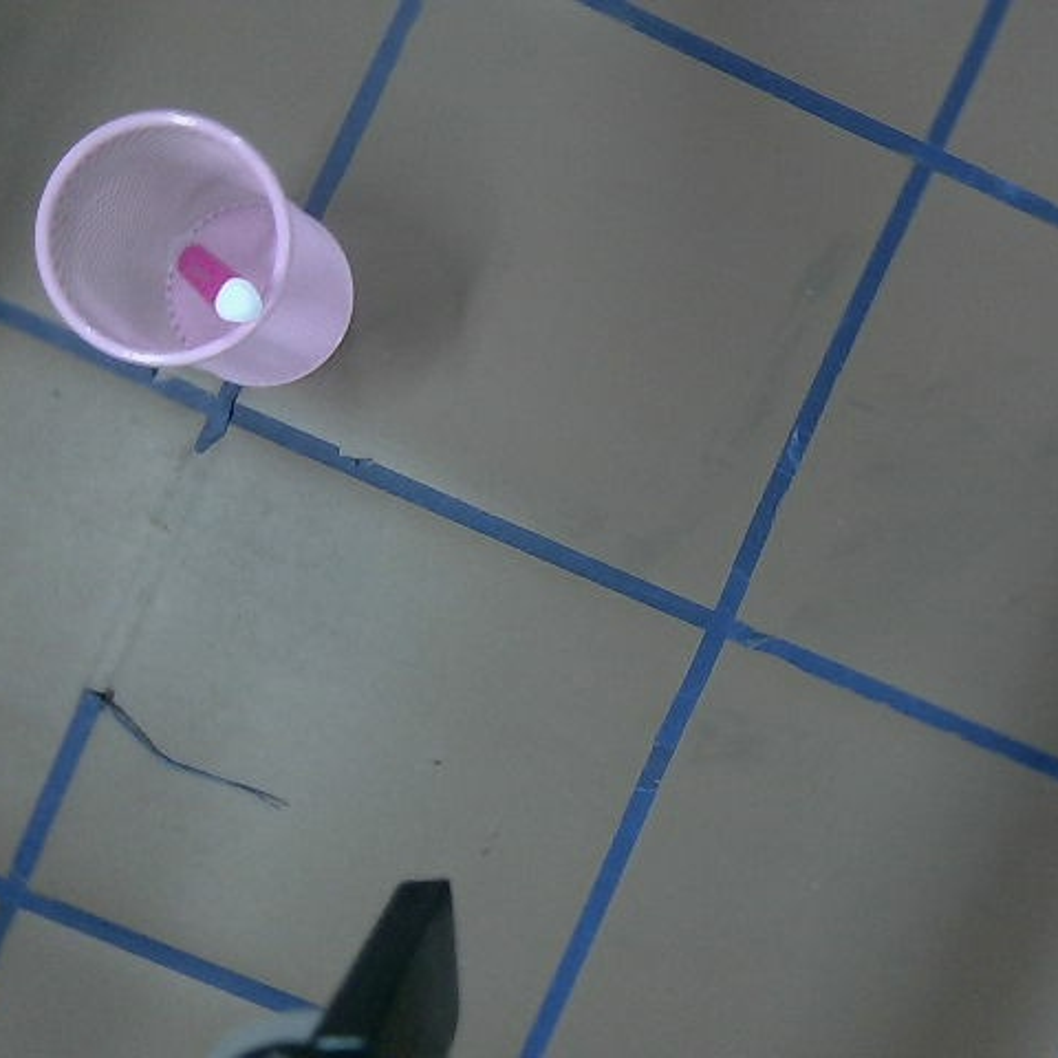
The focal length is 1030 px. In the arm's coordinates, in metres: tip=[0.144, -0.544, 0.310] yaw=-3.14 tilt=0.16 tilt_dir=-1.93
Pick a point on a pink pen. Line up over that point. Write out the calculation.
Pink pen: at (234, 298)
Going straight down, the gripper lands at: (674, 681)
Error right in the picture: about -0.151 m
Error up in the picture: about 0.147 m
Picture right, in the arm's axes = (cos(yaw), sin(yaw)) = (cos(-3.14), sin(-3.14)) = (-1.000, -0.002)
Picture up, in the arm's axes = (-sin(yaw), cos(yaw)) = (0.002, -1.000)
Move = error right * picture right + error up * picture up = -0.151 * (-1.000, -0.002) + 0.147 * (0.002, -1.000) = (0.151, -0.147) m
Goal = tip + move = (0.144, -0.544) + (0.151, -0.147) = (0.295, -0.691) m
Distance to move = sqrt(0.151^2 + (-0.147)^2) = 0.211 m
Lined up before the move (within 0.02 m)? 0.211 >= 0.02, so no
